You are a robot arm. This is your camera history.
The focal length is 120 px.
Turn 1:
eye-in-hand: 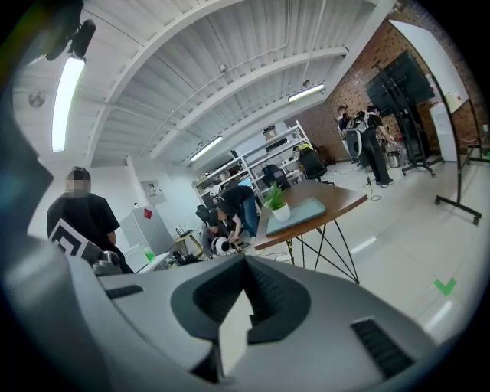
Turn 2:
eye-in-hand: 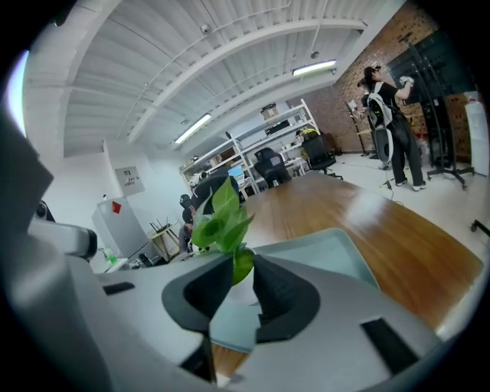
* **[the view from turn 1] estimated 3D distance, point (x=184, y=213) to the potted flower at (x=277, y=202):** 10ft
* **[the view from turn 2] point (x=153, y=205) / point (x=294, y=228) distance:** 9ft
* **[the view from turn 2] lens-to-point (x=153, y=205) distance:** 7ft
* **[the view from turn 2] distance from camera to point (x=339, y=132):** 11ft
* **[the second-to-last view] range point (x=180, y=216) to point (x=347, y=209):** 10ft
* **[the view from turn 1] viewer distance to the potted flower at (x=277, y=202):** 2ft
